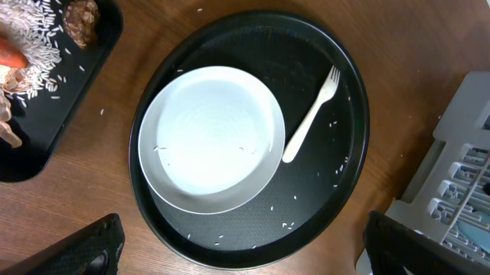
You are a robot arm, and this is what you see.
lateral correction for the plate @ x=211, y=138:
left
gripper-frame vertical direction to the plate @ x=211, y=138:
down
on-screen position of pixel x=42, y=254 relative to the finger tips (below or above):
below
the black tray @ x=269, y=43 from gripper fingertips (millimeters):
280
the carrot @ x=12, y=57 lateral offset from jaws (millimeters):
207 to the left
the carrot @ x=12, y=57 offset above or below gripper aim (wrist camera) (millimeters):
40 up
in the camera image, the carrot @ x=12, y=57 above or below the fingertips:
above
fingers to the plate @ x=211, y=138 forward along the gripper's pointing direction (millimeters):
218
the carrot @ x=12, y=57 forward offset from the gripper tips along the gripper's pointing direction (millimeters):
156
